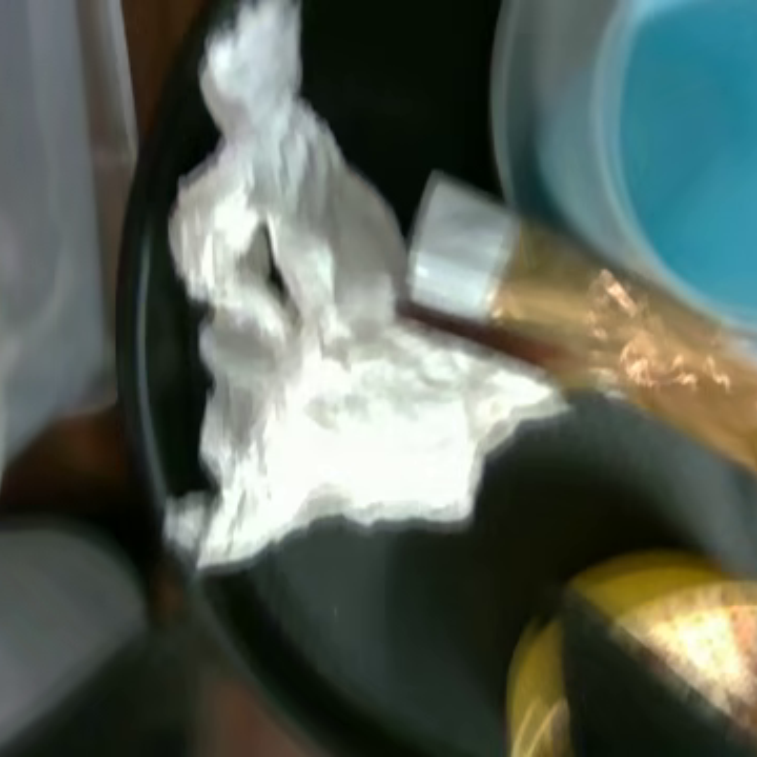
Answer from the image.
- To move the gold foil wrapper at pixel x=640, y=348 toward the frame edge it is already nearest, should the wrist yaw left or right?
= left
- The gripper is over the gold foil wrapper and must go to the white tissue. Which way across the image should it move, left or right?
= left
